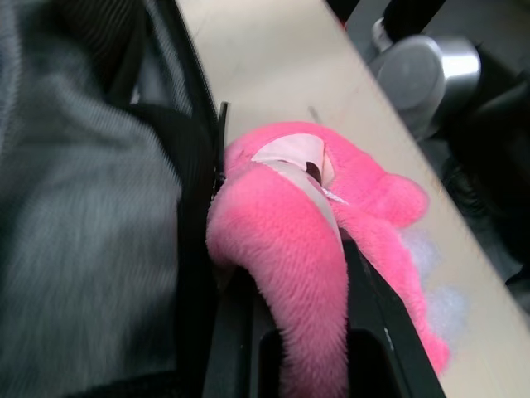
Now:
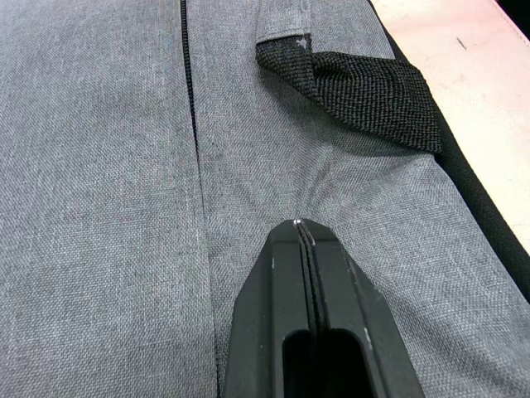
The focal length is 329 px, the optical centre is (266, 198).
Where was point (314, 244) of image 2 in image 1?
on the gripper
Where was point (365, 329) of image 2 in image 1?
on the gripper
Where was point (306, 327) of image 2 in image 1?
on the gripper
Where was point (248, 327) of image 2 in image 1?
on the gripper
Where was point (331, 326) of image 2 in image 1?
on the gripper
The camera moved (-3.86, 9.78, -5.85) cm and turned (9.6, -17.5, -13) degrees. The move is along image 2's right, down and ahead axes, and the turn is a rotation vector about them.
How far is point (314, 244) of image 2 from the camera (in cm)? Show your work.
Match in image 1: it moves with the camera, so can't triangulate
Depth ≈ 7.5 cm
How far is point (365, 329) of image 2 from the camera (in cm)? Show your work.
Match in image 1: it moves with the camera, so can't triangulate
Depth ≈ 5.9 cm
